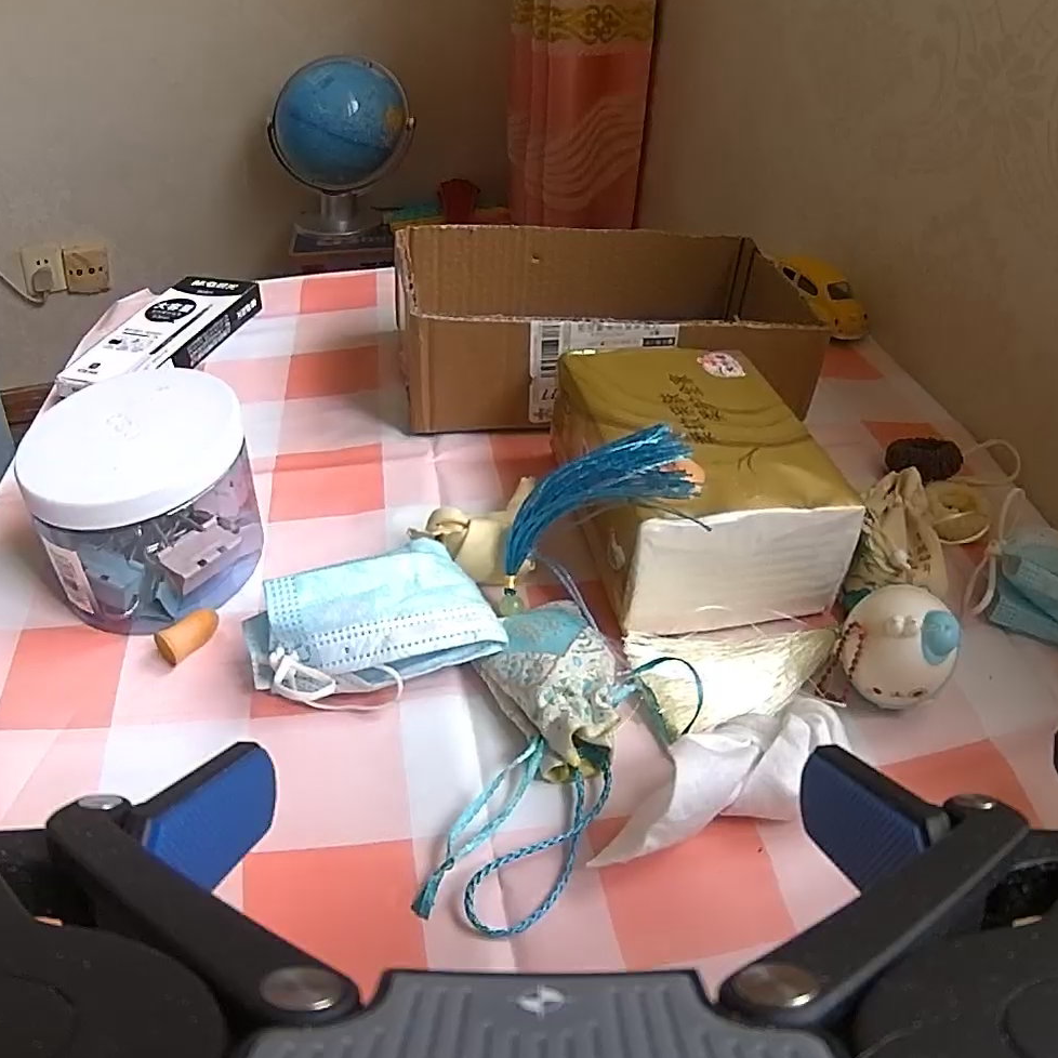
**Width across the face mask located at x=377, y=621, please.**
1.9 in

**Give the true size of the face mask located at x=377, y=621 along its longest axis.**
3.5 in

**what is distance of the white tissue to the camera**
9.3 in

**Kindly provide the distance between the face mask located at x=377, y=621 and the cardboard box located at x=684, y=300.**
14.0 in

